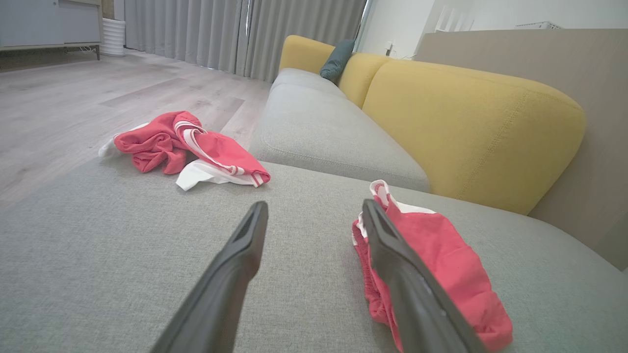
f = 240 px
- point (164, 56) camera distance: 327.9 centimeters
- point (543, 14) camera distance: 110.1 centimeters
- point (177, 105) camera distance: 170.2 centimeters
- point (362, 298) camera distance: 24.3 centimeters
- point (293, 305) camera distance: 22.0 centimeters
- point (393, 173) camera distance: 71.0 centimeters
